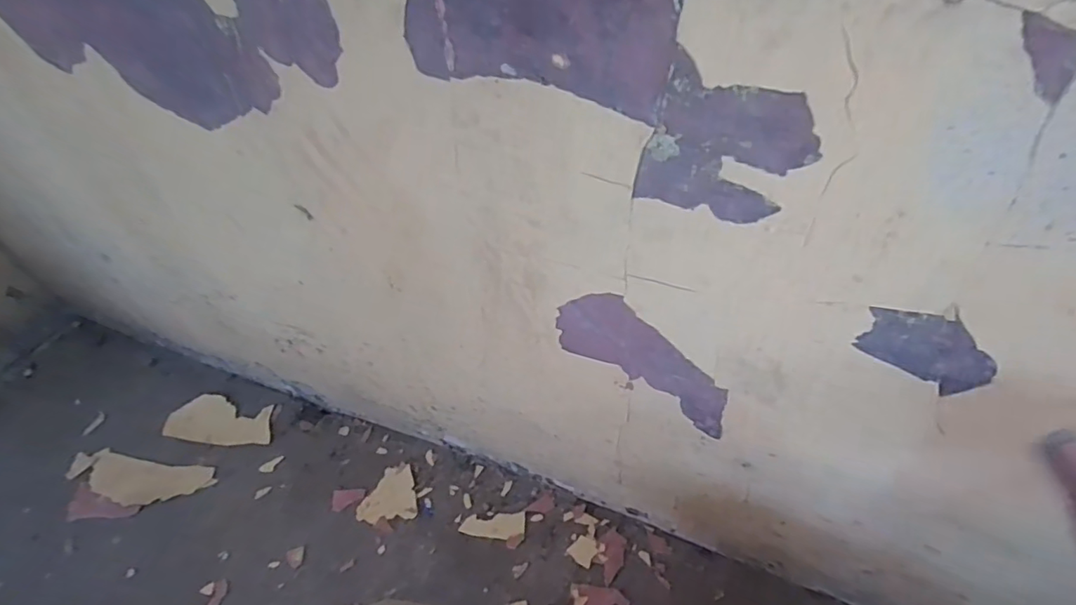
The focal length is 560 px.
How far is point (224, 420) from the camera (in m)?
0.90
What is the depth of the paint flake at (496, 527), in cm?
73.6
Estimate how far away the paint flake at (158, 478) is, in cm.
85.0
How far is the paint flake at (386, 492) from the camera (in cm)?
78.4
